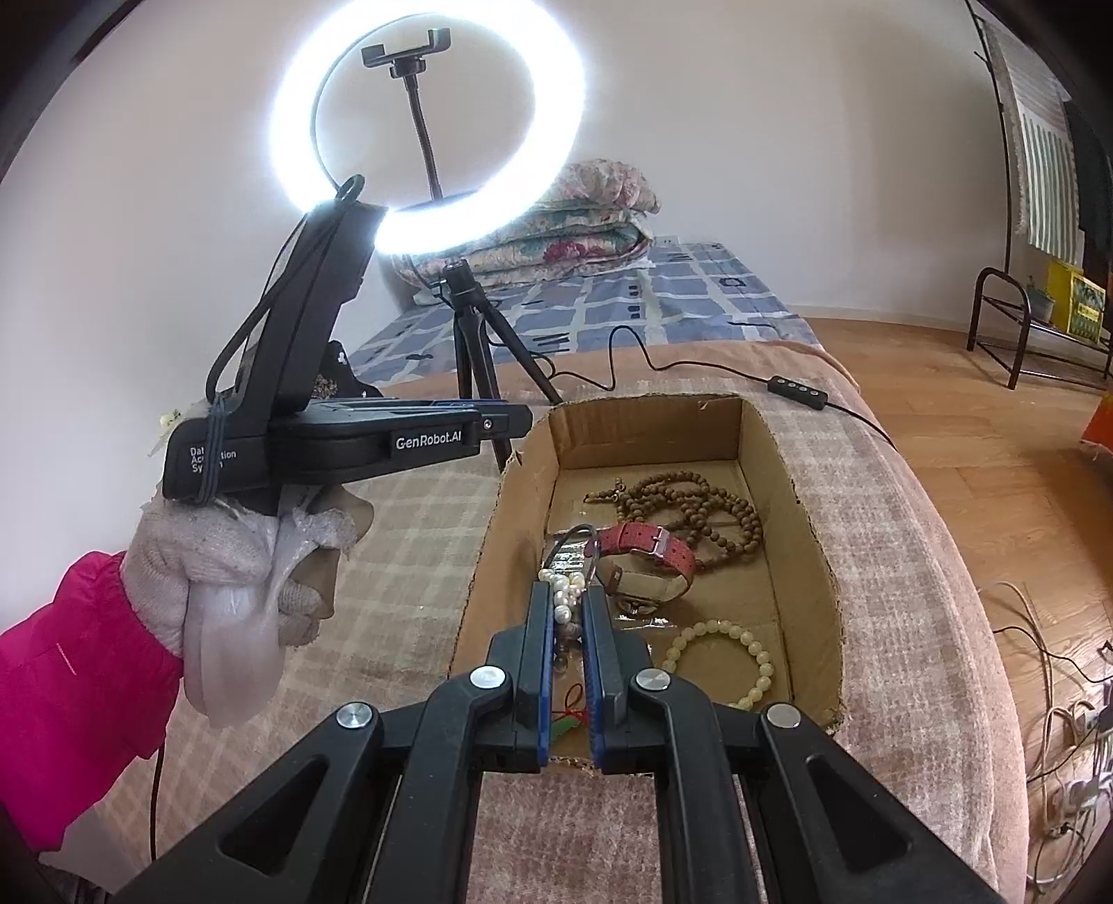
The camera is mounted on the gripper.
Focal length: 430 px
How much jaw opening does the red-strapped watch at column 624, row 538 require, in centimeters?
approx. 5.4cm
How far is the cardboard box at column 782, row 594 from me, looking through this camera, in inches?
approx. 8.8in
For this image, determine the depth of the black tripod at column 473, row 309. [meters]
approx. 0.365m
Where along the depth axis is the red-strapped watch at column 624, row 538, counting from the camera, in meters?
approx. 0.226m
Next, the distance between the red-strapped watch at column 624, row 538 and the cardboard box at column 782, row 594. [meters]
approx. 0.105m
